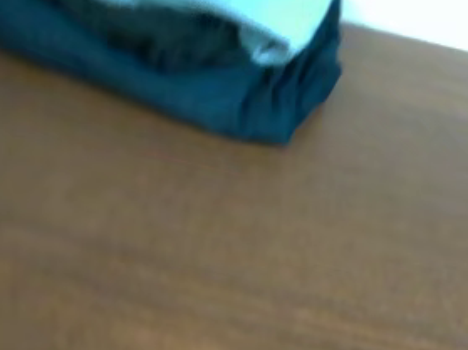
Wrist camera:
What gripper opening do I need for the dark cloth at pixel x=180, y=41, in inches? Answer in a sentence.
The dark cloth at pixel x=180, y=41 has a width of 1.6 inches.
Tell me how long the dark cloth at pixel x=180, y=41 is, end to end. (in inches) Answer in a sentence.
The estimated length of the dark cloth at pixel x=180, y=41 is 5.1 inches.
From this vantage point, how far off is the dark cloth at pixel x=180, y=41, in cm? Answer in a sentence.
In this image, the depth of the dark cloth at pixel x=180, y=41 is roughly 39.0 centimetres.
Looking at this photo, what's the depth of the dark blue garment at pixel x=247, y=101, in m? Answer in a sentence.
In this image, the depth of the dark blue garment at pixel x=247, y=101 is roughly 0.382 metres.
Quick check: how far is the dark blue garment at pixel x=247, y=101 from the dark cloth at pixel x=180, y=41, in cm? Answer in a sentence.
A straight line from the dark blue garment at pixel x=247, y=101 to the dark cloth at pixel x=180, y=41 would be 6.5 centimetres long.
